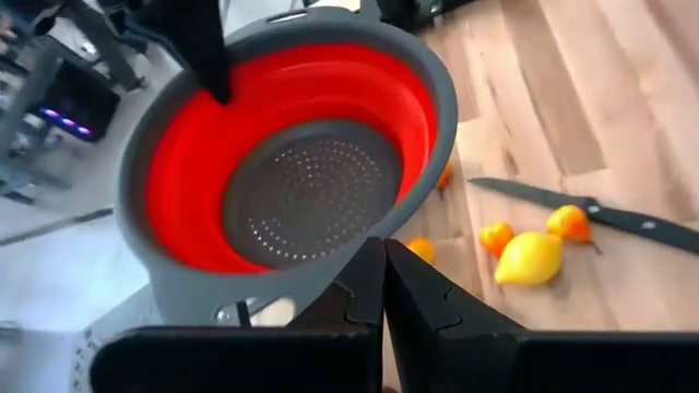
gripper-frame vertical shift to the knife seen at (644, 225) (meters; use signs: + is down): 0.064
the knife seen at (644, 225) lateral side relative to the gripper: right
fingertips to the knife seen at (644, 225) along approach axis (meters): 0.169
